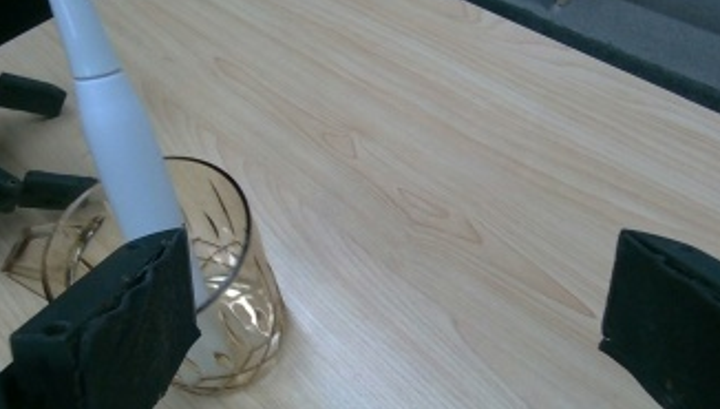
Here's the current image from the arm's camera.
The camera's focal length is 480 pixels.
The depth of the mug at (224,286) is 16 cm.
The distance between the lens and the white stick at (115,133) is 17 cm.
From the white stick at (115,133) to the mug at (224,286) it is 7 cm.
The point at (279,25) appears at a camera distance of 41 cm.
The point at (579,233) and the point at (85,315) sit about 28 cm from each other.
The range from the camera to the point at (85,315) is 6 cm.
